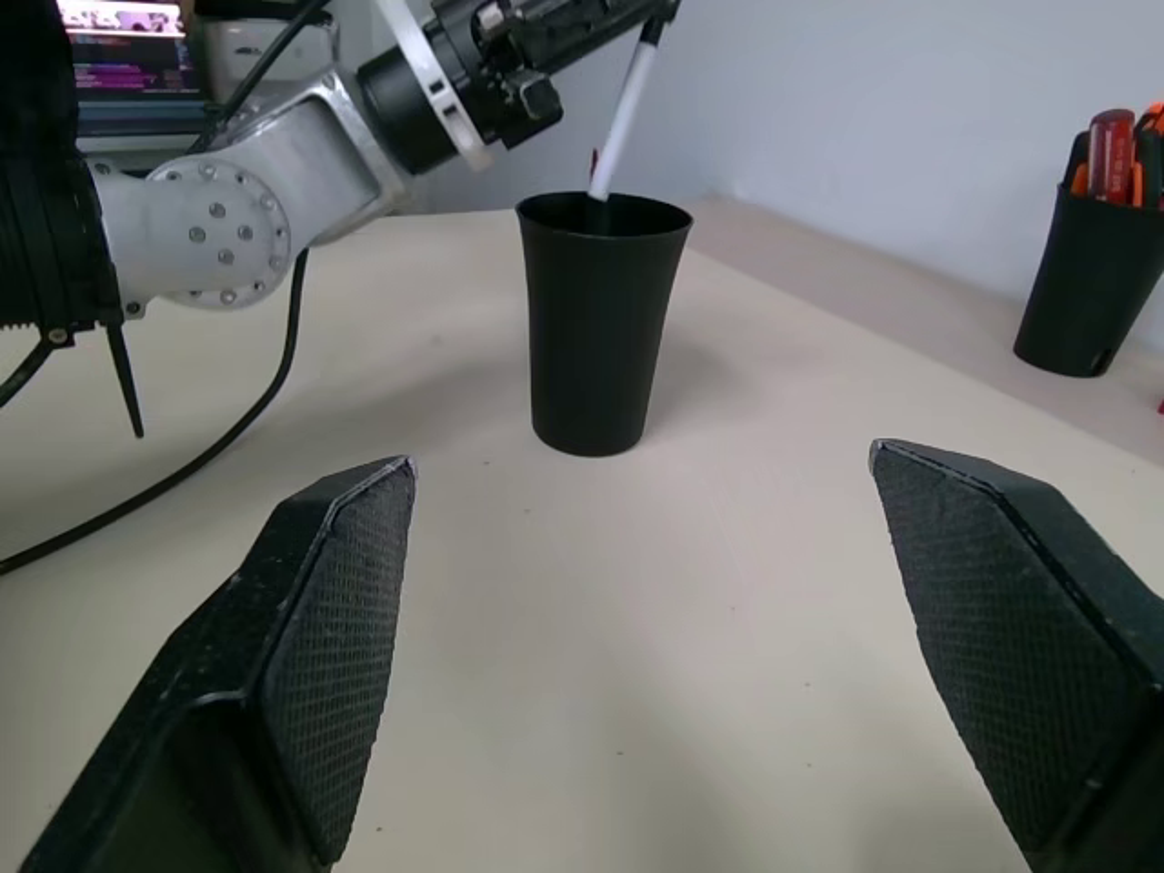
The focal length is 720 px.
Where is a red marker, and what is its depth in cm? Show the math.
Position in the image: (1113, 128)
Edges: (1108, 200), (1114, 109)
Size in the image = sqrt((1114 - 1108)^2 + (200 - 109)^2) = 91 px
Physical size: about 5.7 cm
Depth = focal length * physical size / size in the image = 720 * 5.7 / 91 = 45.1 cm
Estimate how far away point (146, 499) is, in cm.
31.7
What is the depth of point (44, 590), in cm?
27.1
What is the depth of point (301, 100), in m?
0.287
